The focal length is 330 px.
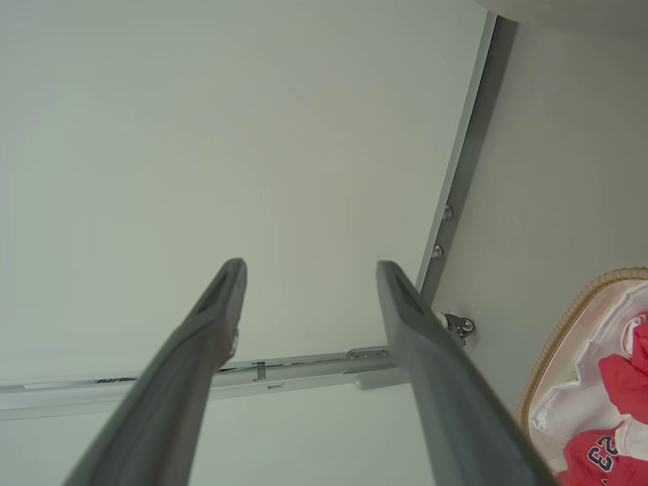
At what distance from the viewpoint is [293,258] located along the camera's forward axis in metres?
0.744

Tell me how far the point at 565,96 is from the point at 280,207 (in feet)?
1.659

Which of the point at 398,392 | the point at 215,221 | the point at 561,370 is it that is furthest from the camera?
the point at 398,392

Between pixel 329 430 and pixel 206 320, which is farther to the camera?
pixel 329 430

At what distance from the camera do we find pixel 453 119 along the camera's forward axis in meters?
0.647

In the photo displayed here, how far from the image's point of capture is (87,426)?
661mm

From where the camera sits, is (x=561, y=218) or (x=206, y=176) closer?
(x=561, y=218)

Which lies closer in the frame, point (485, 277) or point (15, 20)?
point (15, 20)

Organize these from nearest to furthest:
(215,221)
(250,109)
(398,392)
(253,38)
(253,38) < (250,109) < (215,221) < (398,392)

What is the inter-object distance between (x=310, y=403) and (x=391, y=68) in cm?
71.6

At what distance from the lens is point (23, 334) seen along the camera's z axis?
2.277 feet

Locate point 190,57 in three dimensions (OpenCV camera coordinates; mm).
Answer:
(-211, -296, 505)

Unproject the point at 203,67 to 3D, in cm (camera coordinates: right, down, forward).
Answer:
(-19.4, -28.4, 51.6)

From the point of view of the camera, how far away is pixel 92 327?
0.723m

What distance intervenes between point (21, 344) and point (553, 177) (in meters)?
1.142

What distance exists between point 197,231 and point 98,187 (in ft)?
0.636

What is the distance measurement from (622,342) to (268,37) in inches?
23.94

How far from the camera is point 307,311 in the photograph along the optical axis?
0.835 m

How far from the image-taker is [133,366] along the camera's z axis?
0.811 m

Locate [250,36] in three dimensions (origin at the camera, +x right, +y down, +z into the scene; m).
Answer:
(-0.116, -0.327, 0.509)

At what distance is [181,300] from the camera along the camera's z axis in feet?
2.413

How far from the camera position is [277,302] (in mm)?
801

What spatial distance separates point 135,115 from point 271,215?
301 millimetres
